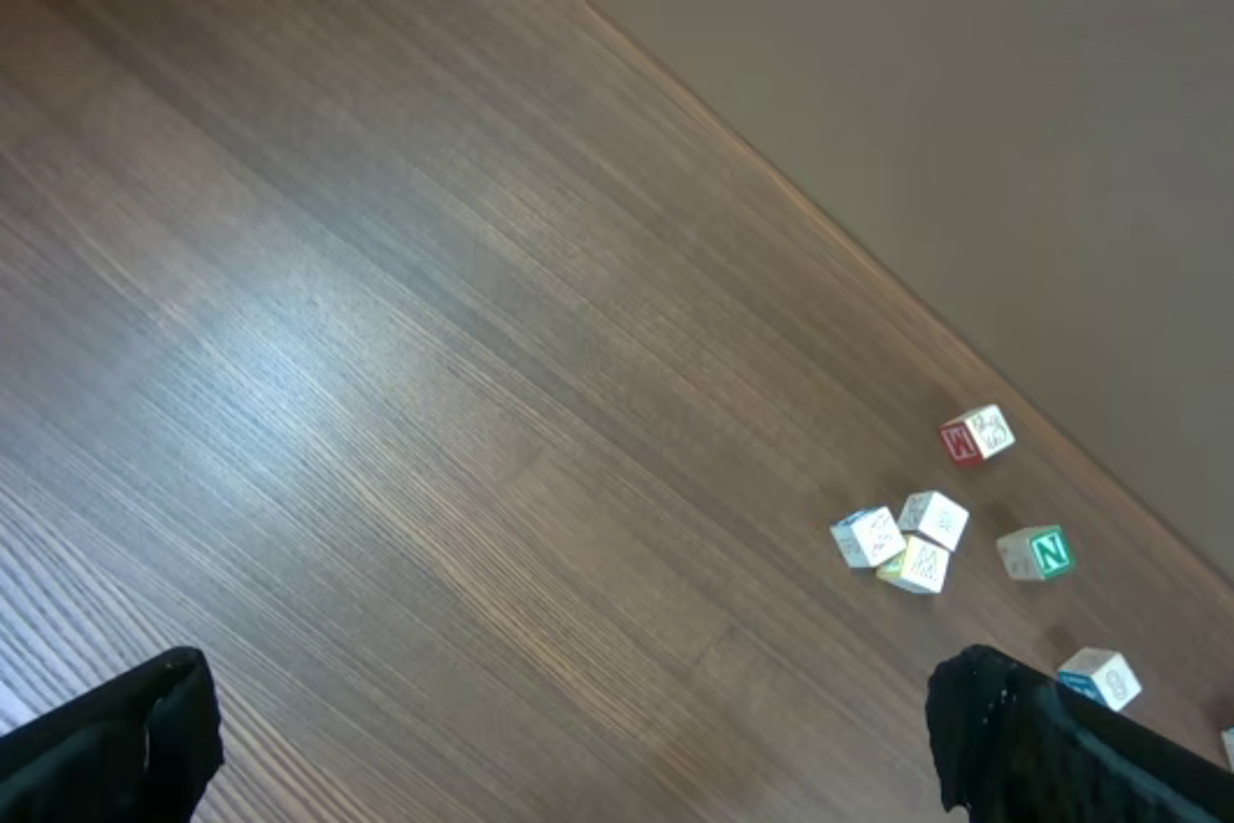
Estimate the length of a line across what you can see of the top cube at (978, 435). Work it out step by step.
True size: about 4.2 cm
Edges: (949, 450), (1005, 422)
Apparent size = sqrt((1005 - 949)^2 + (450 - 422)^2) = 63 px
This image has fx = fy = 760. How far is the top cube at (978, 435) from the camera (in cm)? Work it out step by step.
Depth = focal length * true size / apparent size = 760 * 4.2 / 63 = 50.7 cm
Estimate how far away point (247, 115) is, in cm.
49.9
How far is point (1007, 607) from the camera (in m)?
0.534
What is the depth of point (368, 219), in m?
0.499
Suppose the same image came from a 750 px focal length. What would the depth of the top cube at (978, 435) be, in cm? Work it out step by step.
Depth = focal length * true size / apparent size = 750 * 4.2 / 63 = 50.0 cm
